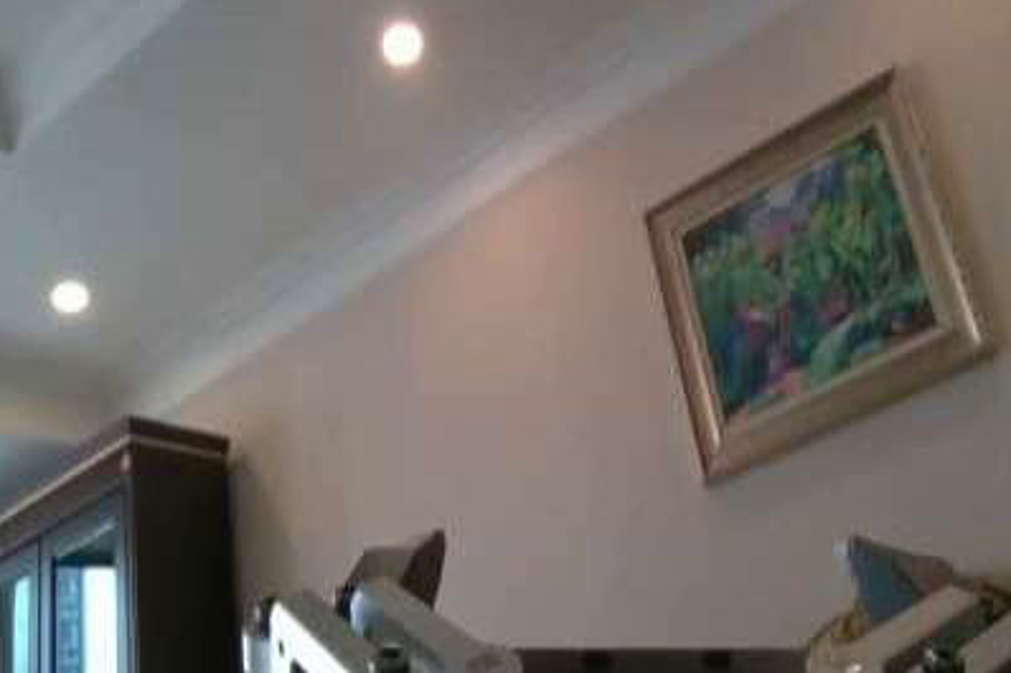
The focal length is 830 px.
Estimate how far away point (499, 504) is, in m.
2.578
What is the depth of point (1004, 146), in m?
2.133
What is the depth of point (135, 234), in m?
2.841
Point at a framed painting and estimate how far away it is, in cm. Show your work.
Position in the image: (816, 275)
Edge pixels: (673, 337), (947, 210)
Span in pixels = √((947 - 673)² + (337 - 210)²) = 302 px
Real span ≈ 78.2 cm
Depth = focal length · real span / span in pixels = 830 · 78.2 / 302 = 214.9 cm
